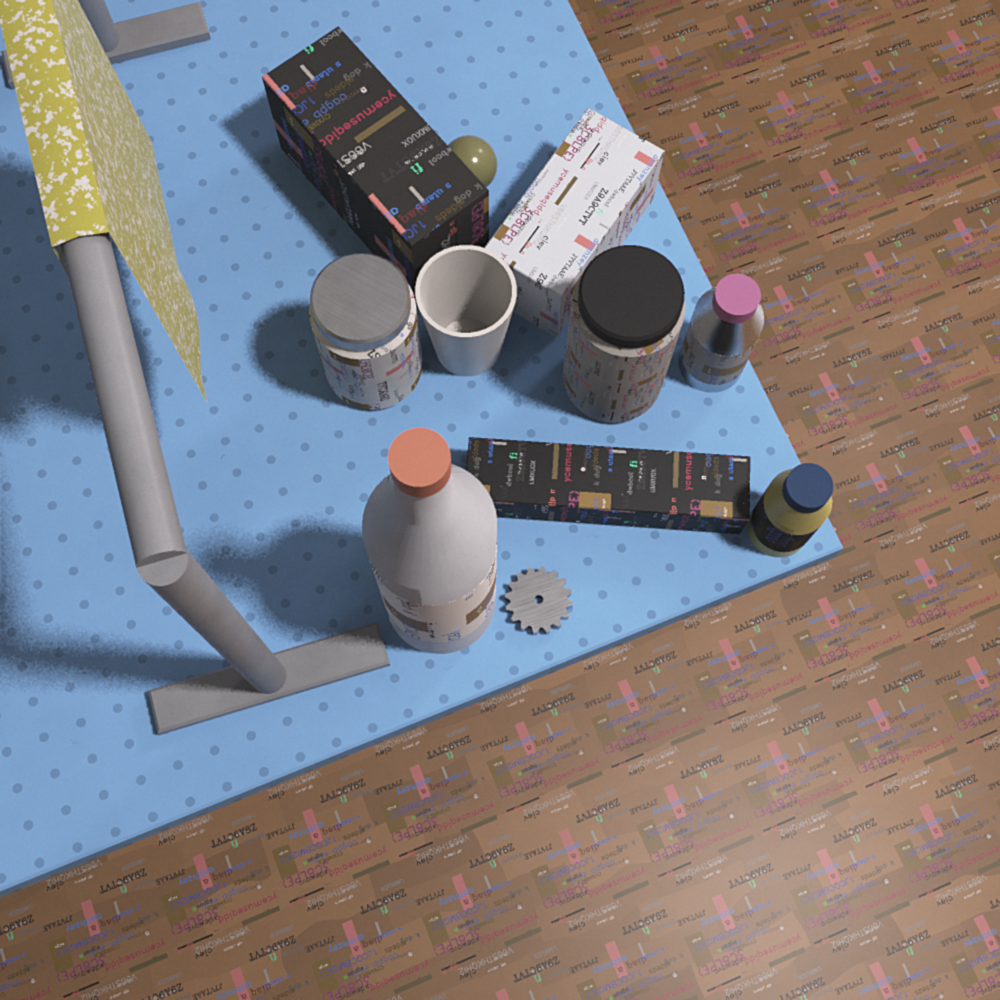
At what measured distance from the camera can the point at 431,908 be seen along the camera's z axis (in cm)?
174.6

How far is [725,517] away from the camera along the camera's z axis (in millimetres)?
900

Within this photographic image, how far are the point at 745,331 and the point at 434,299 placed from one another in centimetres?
21.7

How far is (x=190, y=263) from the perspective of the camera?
99.6cm

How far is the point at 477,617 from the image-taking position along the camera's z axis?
2.771ft

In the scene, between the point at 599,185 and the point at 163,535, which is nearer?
the point at 163,535

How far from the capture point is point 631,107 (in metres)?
2.114

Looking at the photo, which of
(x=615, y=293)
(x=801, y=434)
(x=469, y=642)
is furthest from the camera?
(x=801, y=434)

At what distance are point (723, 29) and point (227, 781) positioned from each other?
168.6cm

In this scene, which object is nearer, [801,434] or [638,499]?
[638,499]

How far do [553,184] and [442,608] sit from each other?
0.338 m

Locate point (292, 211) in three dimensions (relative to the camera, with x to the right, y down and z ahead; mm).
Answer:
(-158, -220, 1010)

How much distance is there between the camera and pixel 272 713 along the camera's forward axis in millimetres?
896

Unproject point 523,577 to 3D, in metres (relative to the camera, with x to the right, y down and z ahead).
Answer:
(0.016, 0.054, 0.915)

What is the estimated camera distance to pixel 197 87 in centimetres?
104.2

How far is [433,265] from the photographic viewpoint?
0.900 metres

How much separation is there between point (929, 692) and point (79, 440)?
1298 mm
